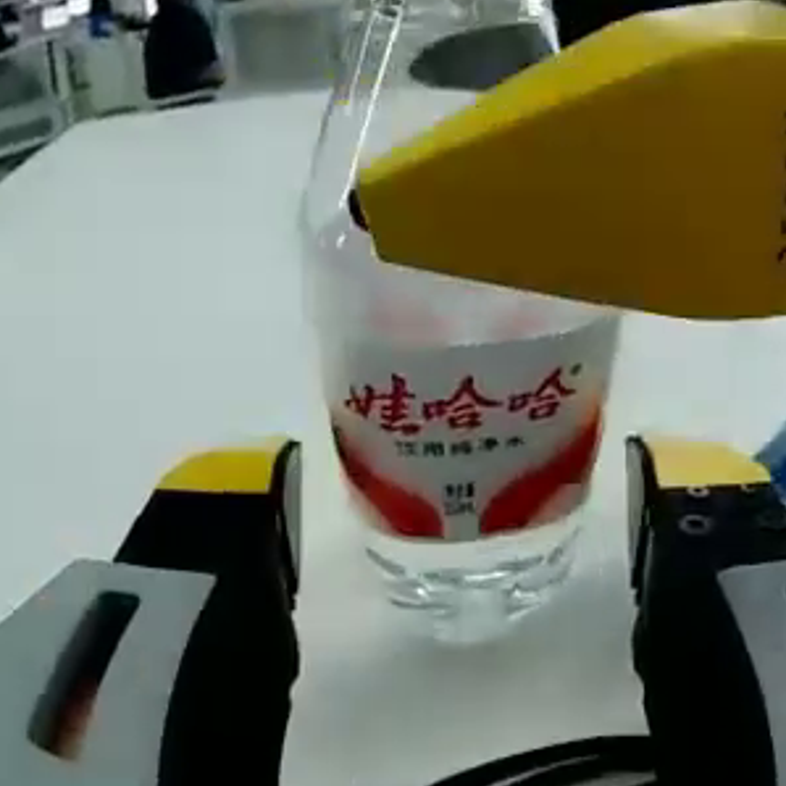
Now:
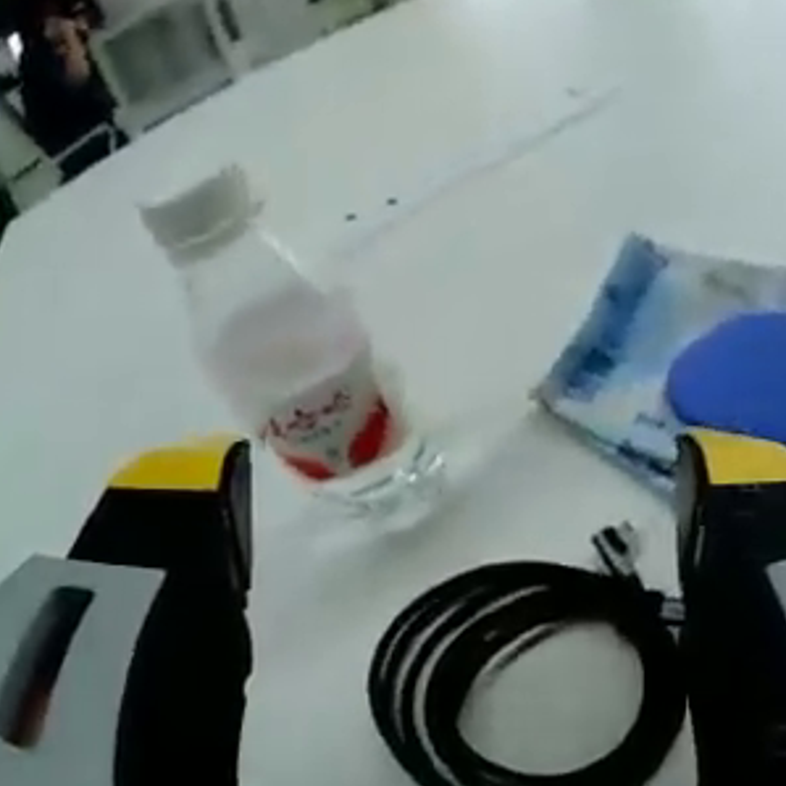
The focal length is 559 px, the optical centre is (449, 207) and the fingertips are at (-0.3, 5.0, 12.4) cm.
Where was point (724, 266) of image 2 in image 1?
out of view
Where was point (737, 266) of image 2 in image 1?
out of view
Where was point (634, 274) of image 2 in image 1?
out of view
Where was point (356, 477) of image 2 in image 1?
[467, 545]
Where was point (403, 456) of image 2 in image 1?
[549, 538]
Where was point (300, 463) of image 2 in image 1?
[383, 493]
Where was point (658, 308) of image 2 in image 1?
out of view
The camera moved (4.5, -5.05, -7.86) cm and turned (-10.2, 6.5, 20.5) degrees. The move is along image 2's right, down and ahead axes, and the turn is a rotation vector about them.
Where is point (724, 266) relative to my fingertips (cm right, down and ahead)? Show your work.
Match in image 1: out of view, so can't triangulate
Depth ≈ 26.3 cm
Right of the camera ≈ 14.2 cm
Down from the camera ≈ 3.1 cm
From the fingertips = (right, down, depth) - fingertips = (14.2, 3.1, 26.3) - (-0.3, 5.0, 12.4) = (14.5, -1.9, 13.9) cm
If I closed now, would that point be between the fingertips? no
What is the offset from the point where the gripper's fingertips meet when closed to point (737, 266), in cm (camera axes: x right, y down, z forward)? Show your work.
Match in image 1: out of view, so can't triangulate
Depth ≈ 26.1 cm
Right of the camera ≈ 14.9 cm
Down from the camera ≈ 3.1 cm
From the fingertips = (right, down, depth) - fingertips = (14.9, 3.1, 26.1) - (-0.3, 5.0, 12.4) = (15.2, -1.9, 13.7) cm
If I closed now, would that point be between the fingertips? no
